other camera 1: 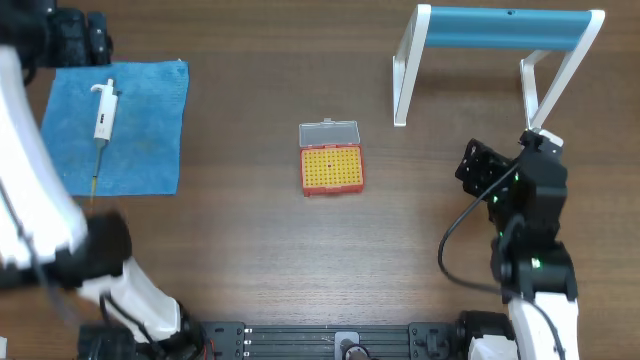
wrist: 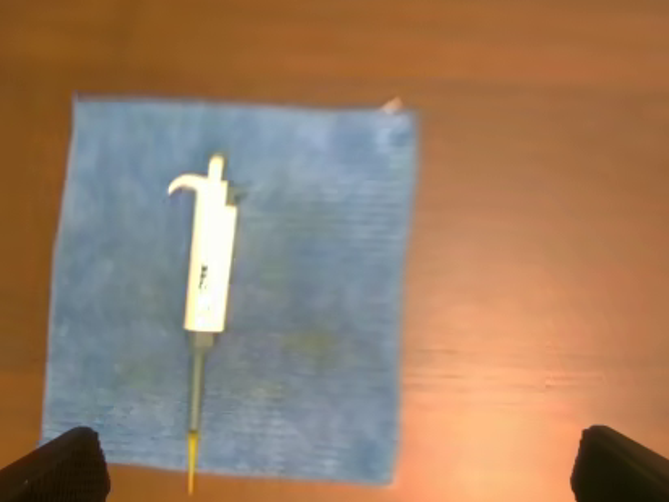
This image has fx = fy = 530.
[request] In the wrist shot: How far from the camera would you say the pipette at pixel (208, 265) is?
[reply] 426 millimetres
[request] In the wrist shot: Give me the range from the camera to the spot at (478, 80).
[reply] 462 millimetres
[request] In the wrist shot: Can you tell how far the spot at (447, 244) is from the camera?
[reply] 447 millimetres
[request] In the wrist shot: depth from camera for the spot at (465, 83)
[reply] 462 millimetres
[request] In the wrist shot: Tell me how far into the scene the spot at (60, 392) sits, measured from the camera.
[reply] 435 millimetres
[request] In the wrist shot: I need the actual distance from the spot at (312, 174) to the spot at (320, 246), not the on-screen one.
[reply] 62 millimetres
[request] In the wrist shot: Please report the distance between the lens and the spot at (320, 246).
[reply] 446 millimetres
